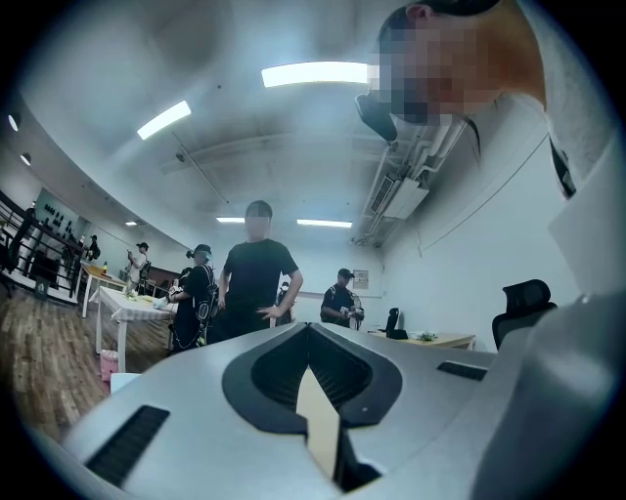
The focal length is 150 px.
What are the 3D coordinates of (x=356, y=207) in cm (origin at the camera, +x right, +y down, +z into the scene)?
(111.5, -108.6, 360.3)

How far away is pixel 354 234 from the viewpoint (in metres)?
4.538

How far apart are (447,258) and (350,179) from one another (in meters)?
2.306

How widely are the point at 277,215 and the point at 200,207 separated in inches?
102.81

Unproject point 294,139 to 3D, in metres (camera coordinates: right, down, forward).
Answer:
(-0.300, -1.864, 2.125)

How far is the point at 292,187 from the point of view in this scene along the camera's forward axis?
10.476ft

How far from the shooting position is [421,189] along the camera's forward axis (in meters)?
2.011

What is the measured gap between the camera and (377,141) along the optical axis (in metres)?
1.979

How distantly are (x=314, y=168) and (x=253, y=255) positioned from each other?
241.7 centimetres

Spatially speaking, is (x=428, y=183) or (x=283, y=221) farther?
(x=283, y=221)

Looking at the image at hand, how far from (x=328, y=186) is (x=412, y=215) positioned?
1.987 metres

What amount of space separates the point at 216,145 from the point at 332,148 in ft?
7.379

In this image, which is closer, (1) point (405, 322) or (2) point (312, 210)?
(1) point (405, 322)

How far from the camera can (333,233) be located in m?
4.756

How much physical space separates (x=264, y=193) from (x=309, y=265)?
249.6cm

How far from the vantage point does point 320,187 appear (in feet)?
10.257

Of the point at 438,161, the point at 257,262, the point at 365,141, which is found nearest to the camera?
the point at 257,262

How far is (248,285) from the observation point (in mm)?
932

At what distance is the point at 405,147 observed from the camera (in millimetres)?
1913

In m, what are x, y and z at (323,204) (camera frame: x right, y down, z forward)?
(0.264, -1.151, 3.634)

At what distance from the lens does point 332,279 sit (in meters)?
4.471

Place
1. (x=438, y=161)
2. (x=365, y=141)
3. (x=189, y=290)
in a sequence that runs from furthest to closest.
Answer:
(x=365, y=141)
(x=438, y=161)
(x=189, y=290)

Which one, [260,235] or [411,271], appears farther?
[411,271]
